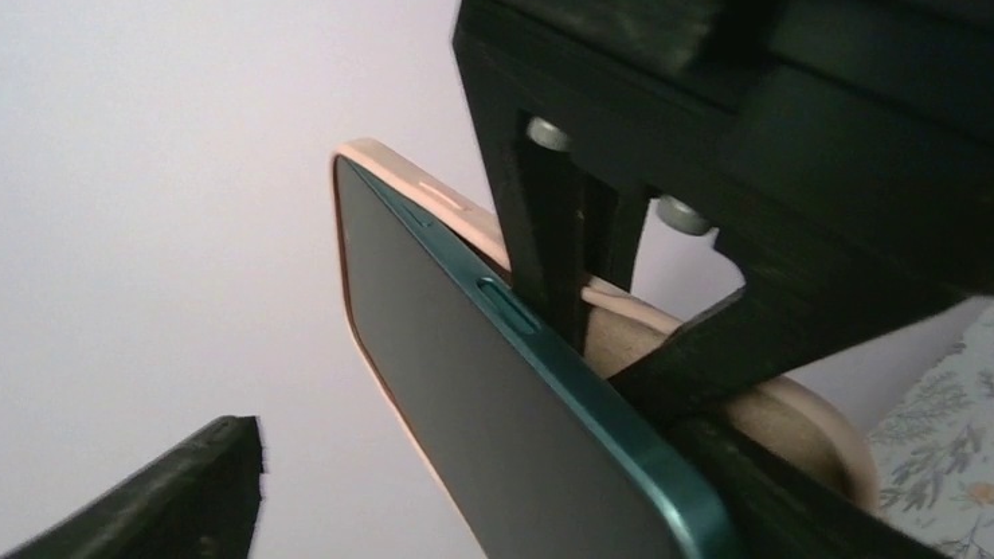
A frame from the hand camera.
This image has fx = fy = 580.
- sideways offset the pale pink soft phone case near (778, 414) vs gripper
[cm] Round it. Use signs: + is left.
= -4
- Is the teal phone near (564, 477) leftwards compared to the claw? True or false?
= false
